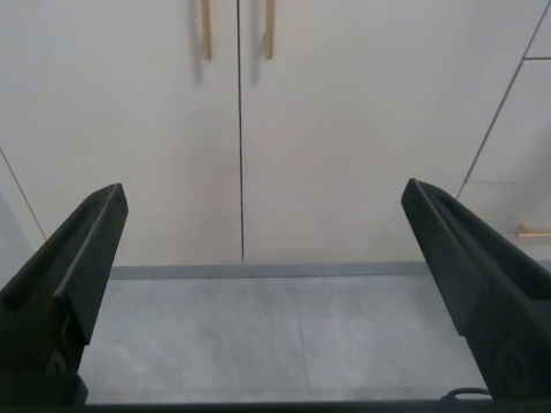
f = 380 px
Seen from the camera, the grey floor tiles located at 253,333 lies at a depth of 85.2cm.
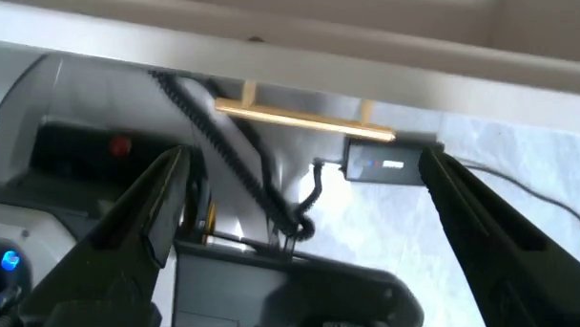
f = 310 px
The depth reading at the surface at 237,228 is 52.8cm.
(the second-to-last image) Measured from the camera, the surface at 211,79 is 54.5cm away.
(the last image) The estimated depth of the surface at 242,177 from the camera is 48.9cm.
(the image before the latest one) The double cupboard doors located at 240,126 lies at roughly 60.5cm from the camera.
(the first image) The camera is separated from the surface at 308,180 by 69.5cm.
